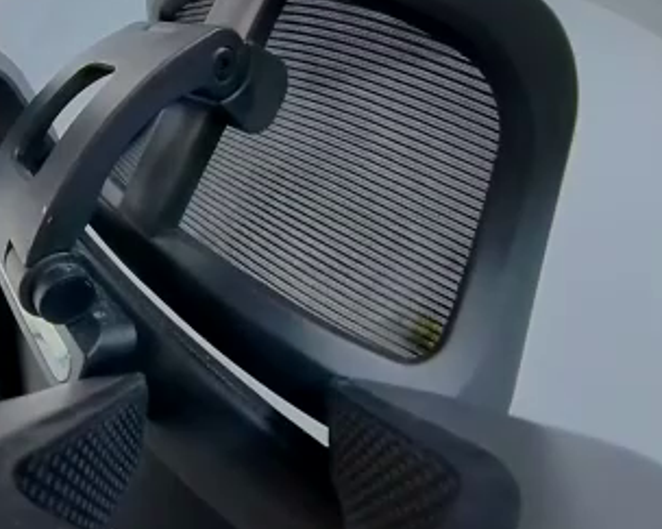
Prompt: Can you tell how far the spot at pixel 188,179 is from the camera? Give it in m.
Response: Around 0.110 m

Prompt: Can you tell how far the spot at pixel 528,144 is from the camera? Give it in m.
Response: Around 0.117 m

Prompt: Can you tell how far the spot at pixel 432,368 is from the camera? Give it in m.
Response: Around 0.115 m

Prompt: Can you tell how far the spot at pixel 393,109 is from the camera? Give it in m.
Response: Around 0.119 m

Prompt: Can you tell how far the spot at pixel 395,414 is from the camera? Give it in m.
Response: Around 0.080 m

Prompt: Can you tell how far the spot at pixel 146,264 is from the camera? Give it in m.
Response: Around 0.109 m

